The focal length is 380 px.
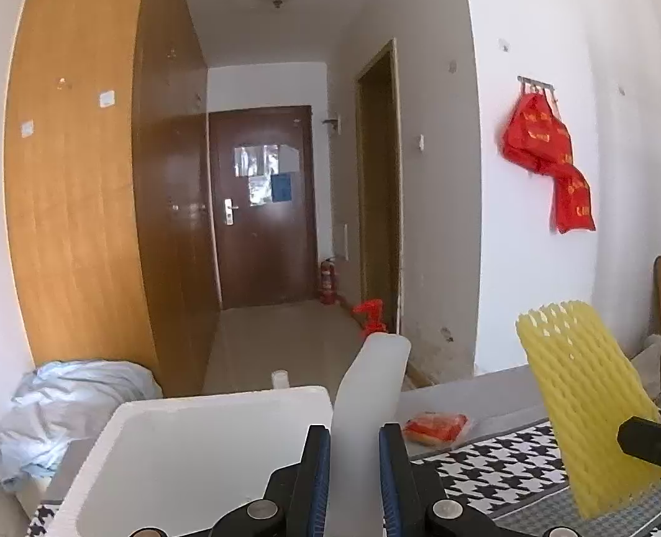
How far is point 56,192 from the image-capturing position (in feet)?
3.750

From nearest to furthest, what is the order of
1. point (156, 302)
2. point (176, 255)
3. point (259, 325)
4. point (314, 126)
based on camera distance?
point (156, 302) < point (176, 255) < point (259, 325) < point (314, 126)

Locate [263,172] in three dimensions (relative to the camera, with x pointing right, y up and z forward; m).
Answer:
(-0.673, 0.974, 3.725)

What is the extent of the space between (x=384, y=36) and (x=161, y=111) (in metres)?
1.408

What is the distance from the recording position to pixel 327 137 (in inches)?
149.32

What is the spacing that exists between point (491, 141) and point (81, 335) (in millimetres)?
1744

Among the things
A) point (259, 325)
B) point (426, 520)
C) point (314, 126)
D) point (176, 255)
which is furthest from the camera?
point (314, 126)

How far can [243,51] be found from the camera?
3162 millimetres

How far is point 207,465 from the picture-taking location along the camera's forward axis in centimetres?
27.5

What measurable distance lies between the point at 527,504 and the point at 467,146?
1.395 metres

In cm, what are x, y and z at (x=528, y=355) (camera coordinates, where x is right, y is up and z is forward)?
(10.2, -4.2, 17.4)

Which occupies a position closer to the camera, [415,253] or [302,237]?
[415,253]

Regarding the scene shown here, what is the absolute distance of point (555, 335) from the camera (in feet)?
0.574

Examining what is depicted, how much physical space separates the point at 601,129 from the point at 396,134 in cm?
114.4

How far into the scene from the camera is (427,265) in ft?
6.169

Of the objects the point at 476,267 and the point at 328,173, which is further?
the point at 328,173

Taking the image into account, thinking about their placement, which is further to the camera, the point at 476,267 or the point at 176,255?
the point at 176,255

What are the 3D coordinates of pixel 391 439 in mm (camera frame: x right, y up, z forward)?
(18, -50, 103)

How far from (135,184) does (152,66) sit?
24.16 inches

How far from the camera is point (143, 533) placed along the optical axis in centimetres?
6.1

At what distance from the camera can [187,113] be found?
239.2 cm

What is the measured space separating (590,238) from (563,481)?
62.11 inches

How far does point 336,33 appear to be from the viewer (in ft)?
9.591
